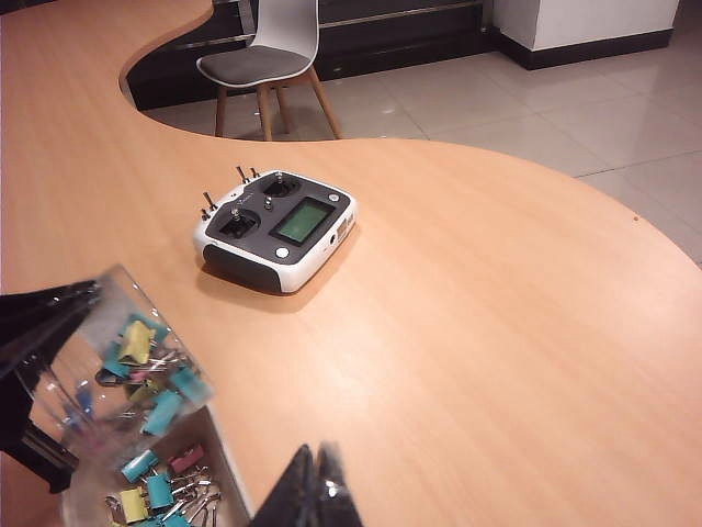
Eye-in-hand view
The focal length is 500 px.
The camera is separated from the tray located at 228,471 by 0.362 m.
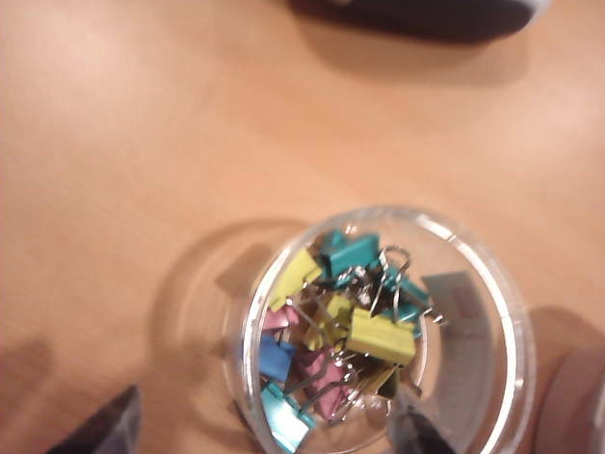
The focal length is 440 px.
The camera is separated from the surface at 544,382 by 0.224 m.
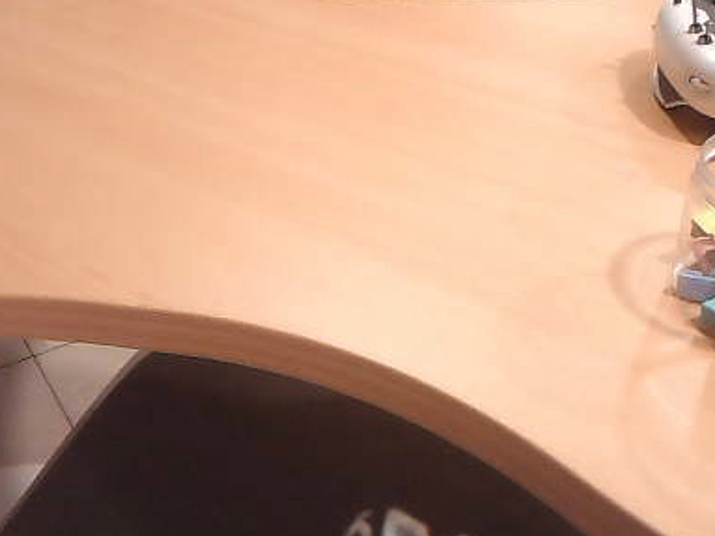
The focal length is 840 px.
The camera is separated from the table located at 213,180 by 0.493 m.
